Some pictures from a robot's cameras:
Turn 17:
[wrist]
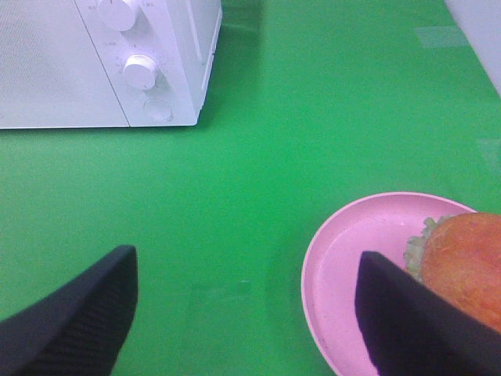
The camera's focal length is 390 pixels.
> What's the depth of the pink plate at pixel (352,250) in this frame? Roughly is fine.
40 centimeters
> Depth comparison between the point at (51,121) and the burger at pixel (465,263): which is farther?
the point at (51,121)
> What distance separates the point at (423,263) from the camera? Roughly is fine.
32 centimeters
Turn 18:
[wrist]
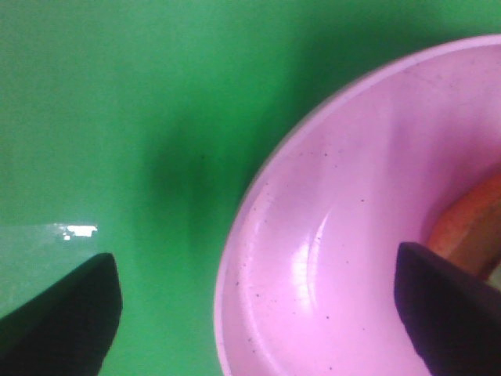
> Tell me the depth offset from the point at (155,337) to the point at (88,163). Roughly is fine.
-3 centimeters
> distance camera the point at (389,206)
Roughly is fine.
18 centimeters
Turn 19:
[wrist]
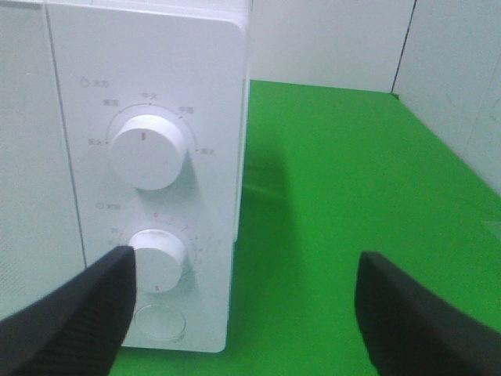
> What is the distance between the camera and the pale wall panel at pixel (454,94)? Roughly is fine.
71 centimeters
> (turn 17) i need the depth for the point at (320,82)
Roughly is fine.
56 centimeters
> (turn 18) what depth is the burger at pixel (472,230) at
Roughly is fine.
17 centimeters
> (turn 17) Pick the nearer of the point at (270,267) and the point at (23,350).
the point at (23,350)
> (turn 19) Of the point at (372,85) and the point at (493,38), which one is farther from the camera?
the point at (372,85)
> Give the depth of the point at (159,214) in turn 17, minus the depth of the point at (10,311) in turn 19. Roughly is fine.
18 centimeters
